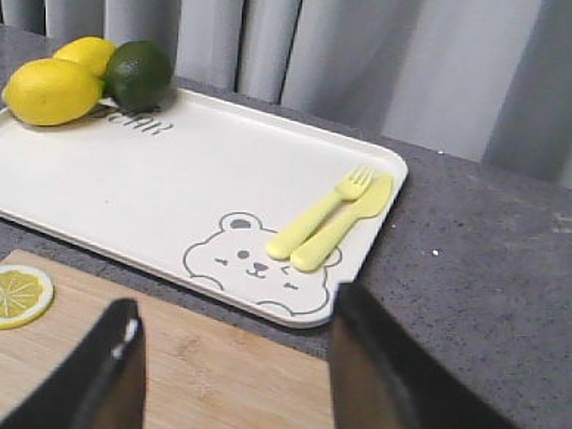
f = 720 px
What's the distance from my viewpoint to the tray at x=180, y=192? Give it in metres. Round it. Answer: roughly 0.62 m
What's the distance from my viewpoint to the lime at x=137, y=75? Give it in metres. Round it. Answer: roughly 0.70 m
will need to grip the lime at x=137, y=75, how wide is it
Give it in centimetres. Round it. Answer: roughly 7 cm
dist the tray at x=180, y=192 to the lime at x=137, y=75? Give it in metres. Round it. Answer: roughly 0.14 m
